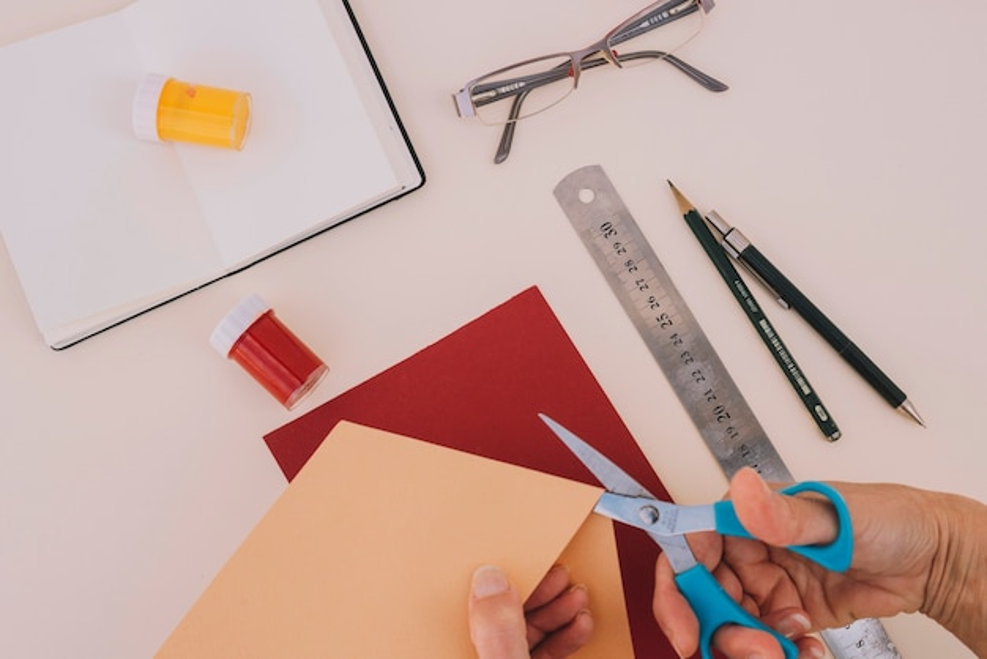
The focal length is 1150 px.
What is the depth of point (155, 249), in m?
0.55
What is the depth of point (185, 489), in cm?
53.3
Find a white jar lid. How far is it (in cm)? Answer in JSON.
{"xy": [147, 106], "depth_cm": 53.9}
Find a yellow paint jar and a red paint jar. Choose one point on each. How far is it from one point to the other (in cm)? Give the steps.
Yellow paint jar: at (189, 112), depth ~ 54.2 cm
Red paint jar: at (268, 350), depth ~ 52.2 cm
Gap across the image ~ 11.9 cm
Depth gap = 54.2 - 52.2 = 2.0 cm
Distance = sqrt(gap across the image**2 + depth gap**2) = sqrt(11.9**2 + 2.0**2) = 12.1 cm
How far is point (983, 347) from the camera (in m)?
0.54
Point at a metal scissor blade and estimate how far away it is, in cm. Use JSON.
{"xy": [620, 487], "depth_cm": 49.5}
